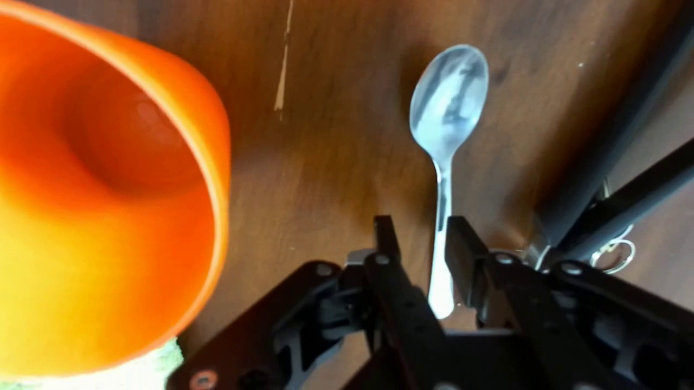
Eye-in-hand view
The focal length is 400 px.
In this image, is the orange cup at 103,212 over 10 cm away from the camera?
yes
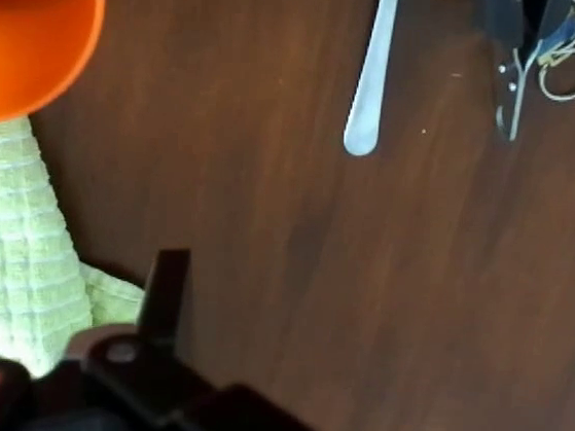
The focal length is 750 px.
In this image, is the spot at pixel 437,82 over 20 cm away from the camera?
yes
